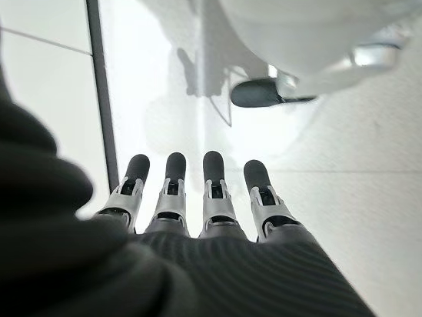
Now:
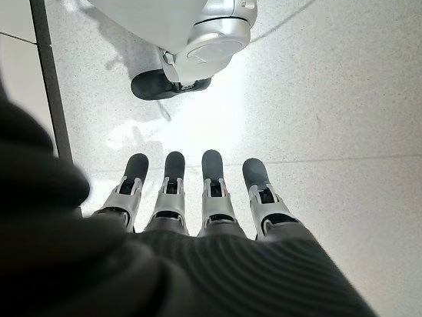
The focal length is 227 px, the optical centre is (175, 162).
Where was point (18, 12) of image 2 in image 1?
[74, 26]
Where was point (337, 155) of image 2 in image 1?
[399, 166]
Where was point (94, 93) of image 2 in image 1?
[137, 96]
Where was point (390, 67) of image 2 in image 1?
out of view
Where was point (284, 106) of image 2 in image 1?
[336, 110]
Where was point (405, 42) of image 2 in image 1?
out of view
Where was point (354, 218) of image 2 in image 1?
[417, 240]
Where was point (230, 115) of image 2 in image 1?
[272, 119]
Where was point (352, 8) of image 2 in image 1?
out of view
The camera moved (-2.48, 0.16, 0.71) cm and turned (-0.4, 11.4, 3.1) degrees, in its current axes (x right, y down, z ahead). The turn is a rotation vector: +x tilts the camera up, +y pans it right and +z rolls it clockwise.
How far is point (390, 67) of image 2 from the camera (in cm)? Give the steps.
Same point in image 1: out of view, so can't triangulate
Estimated depth ~ 53.3 cm
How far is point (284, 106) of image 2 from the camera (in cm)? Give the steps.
Same point in image 1: (336, 110)
Lens distortion: small
With the camera's turn undone = (336, 110) rotated by (0.4, -11.4, -3.1) degrees = (273, 107)
Shift in x = 273 - 284 = -11 px
Pixels from centre = 273 - 175 = 98 px
Depth = (focal length * move right - pixels from centre * move ahead) / shift = (227 * (-2.48) - 98 * 0.71) / (-11) = (-562.96 - 69.58) / (-11) = -632.54 / (-11) = 57.5 cm
